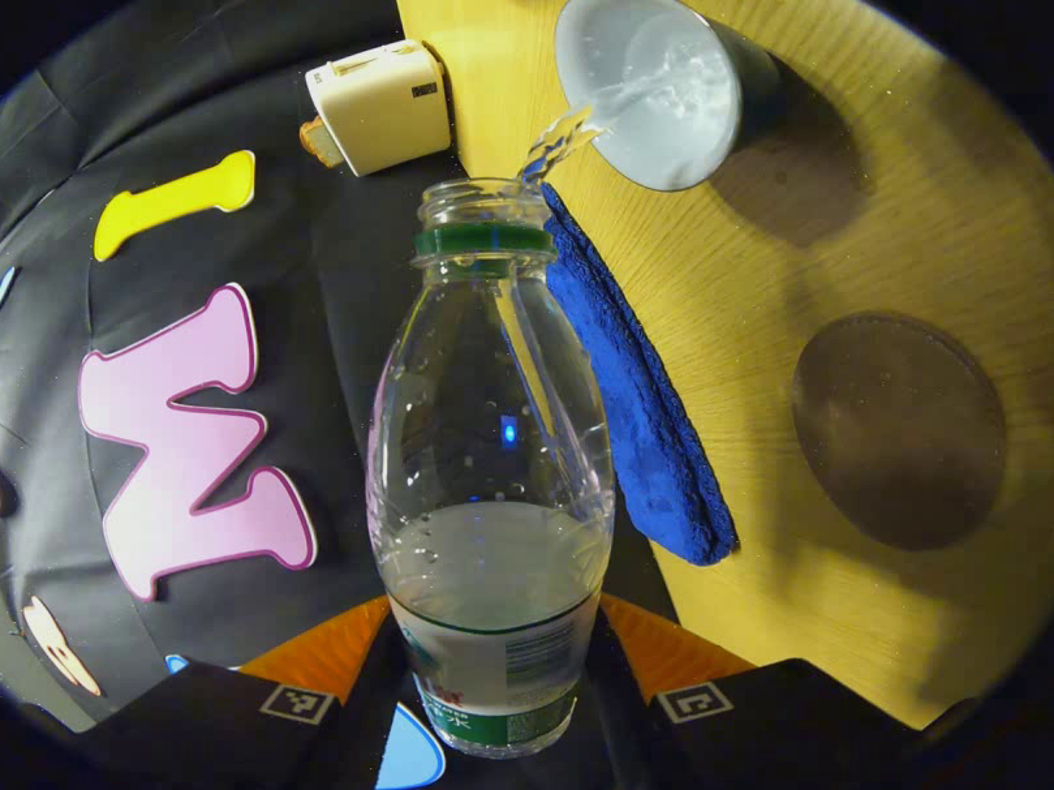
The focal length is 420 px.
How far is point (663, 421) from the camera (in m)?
0.261
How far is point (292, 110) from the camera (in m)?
0.498
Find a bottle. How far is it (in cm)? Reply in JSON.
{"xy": [489, 449], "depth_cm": 8.1}
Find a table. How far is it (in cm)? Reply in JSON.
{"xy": [822, 226], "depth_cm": 8.8}
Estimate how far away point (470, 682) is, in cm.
9.2
